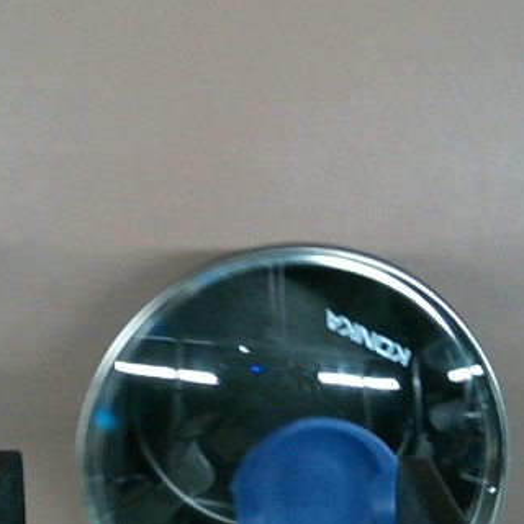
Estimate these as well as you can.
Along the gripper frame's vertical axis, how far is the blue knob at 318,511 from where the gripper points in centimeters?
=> down by 2.6
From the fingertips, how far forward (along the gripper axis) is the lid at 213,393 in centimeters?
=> 10.9
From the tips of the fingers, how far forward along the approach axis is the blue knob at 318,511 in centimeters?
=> 4.1
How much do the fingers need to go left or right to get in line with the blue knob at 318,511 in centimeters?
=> right by 3.2
